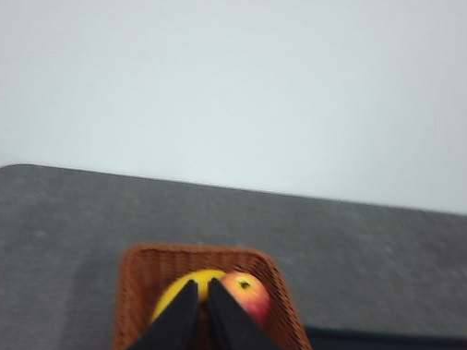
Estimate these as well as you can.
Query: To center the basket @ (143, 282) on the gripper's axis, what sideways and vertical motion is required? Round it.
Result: The sideways and vertical offset from the gripper's axis to the basket @ (143, 282) is 7 centimetres left and 22 centimetres down.
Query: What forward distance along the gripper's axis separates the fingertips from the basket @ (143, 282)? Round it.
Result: In the pointing direction, the distance still to close between the jaws and the basket @ (143, 282) is 34 centimetres.
